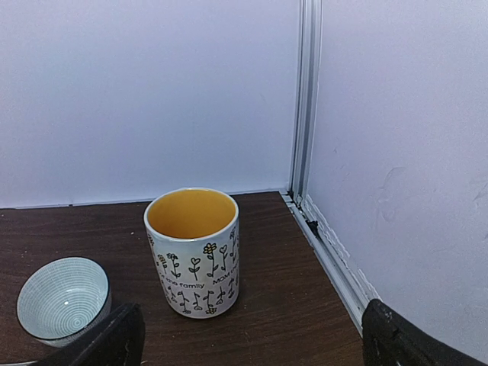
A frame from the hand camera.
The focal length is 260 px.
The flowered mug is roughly 8 cm across.
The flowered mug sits 28 cm from the camera.
